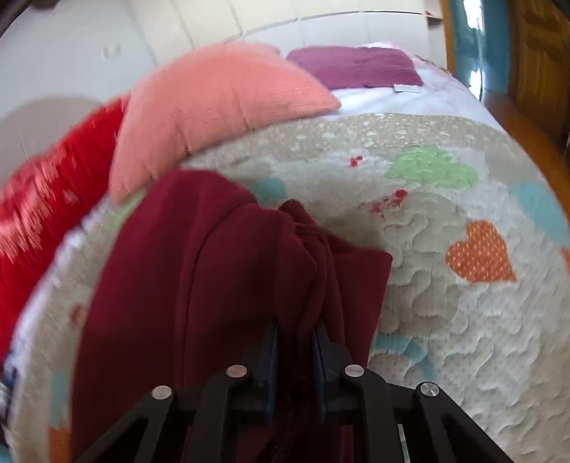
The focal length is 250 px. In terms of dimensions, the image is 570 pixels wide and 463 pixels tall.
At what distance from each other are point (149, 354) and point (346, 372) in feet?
0.321

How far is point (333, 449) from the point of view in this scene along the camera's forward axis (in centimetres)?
6.8

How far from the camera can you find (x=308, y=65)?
51.8cm

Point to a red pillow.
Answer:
(37,234)

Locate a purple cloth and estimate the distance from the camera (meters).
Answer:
(360,66), 0.442 meters

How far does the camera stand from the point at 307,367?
88 millimetres

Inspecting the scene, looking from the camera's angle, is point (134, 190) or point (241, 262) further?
point (134, 190)

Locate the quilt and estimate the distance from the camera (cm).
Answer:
(466,338), 10.6 cm

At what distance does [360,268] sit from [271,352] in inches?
2.99

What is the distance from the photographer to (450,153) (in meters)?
0.210

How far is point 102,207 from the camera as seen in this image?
446 millimetres

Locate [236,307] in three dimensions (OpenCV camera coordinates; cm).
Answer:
(-2.1, 3.2, 10.0)

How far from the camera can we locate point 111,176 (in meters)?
0.353

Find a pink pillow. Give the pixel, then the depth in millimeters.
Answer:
(217, 112), 325 millimeters

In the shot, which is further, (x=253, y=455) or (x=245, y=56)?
(x=245, y=56)

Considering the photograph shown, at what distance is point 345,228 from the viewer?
18.6 centimetres

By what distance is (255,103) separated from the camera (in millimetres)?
326

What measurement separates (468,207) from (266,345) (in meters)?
0.185

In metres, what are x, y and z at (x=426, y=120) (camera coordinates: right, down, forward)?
(0.193, -0.161, 0.276)

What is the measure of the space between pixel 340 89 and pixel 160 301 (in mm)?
496

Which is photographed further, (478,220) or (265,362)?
(478,220)
